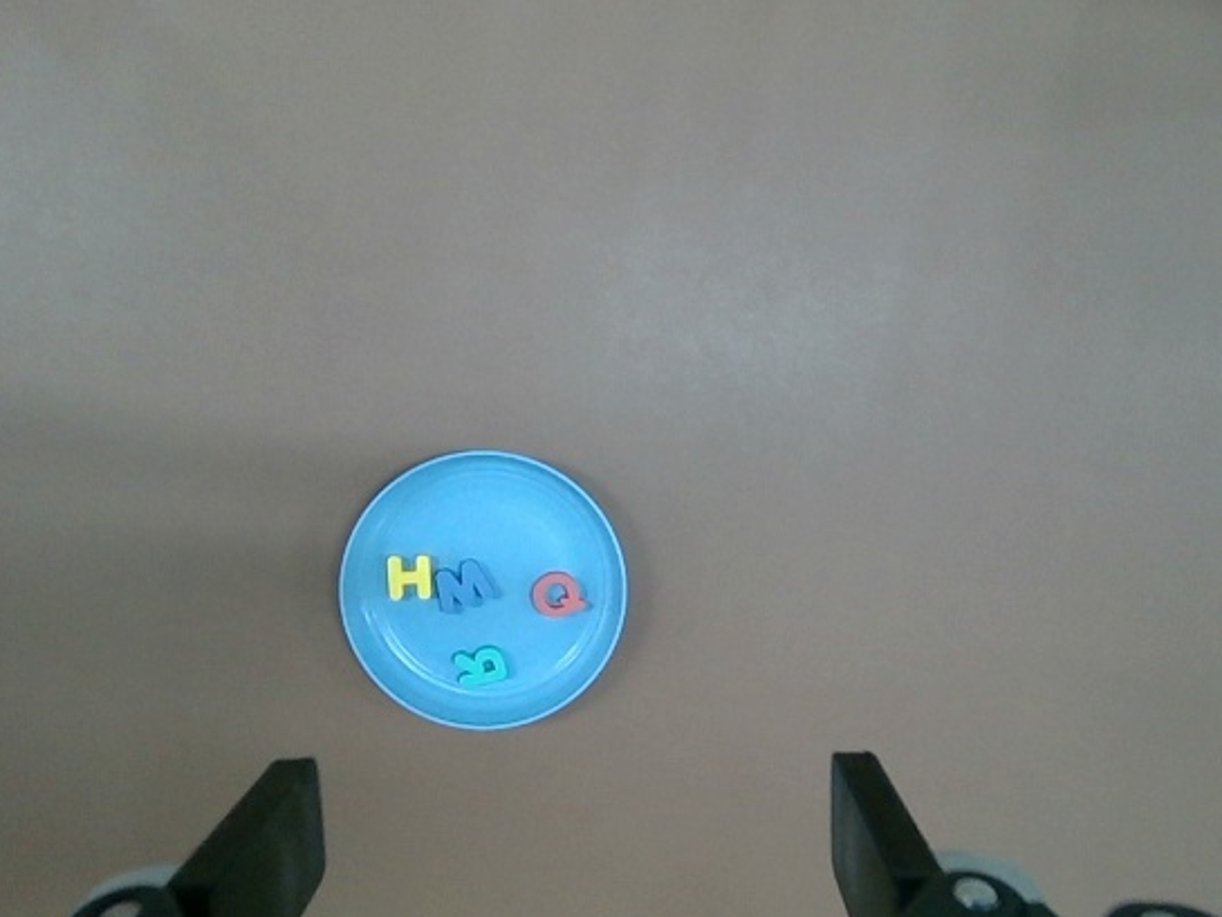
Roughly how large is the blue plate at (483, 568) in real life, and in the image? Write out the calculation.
Real span ~ 19.8 cm
Edge pixels: (341, 590), (626, 590)
Span in pixels = 626 - 341 = 285 px
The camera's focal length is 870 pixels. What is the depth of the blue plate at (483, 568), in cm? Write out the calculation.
Distance = focal length * real span / span in pixels = 870 * 19.8 / 285 = 60.4 cm
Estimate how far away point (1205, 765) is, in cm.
67.1
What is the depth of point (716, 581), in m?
0.634
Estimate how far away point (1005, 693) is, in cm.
65.6
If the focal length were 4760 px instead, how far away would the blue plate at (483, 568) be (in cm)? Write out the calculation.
Distance = focal length * real span / span in pixels = 4760 * 19.8 / 285 = 330.7 cm
